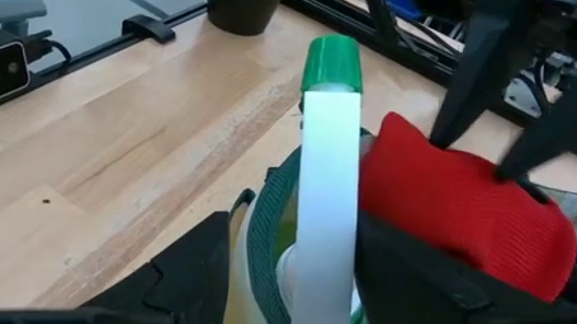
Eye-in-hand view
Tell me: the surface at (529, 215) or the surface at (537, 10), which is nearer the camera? surface at (529, 215)
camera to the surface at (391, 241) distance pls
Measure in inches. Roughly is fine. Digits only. 3
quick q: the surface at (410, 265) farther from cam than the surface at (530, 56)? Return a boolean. false
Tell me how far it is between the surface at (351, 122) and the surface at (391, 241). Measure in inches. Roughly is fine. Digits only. 1
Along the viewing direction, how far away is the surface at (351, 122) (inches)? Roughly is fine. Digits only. 4
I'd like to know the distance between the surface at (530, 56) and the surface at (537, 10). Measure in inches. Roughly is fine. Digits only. 1
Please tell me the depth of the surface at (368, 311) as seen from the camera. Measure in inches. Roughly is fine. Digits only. 4
